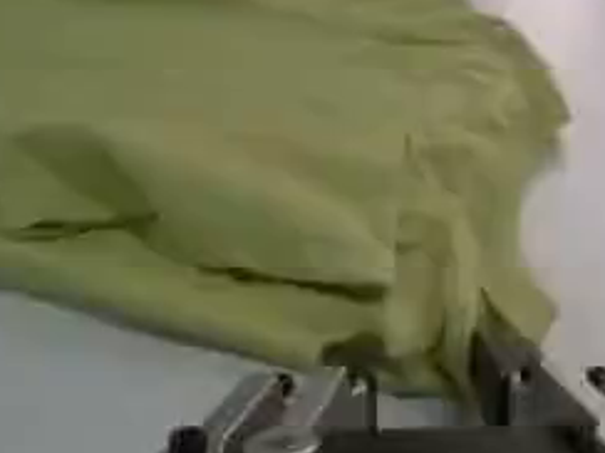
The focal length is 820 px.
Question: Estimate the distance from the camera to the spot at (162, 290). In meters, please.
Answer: 0.269 metres

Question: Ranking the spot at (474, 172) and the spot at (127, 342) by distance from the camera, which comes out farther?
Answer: the spot at (474, 172)

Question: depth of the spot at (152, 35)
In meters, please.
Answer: 0.452 metres

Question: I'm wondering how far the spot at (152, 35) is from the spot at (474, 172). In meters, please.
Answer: 0.217 metres

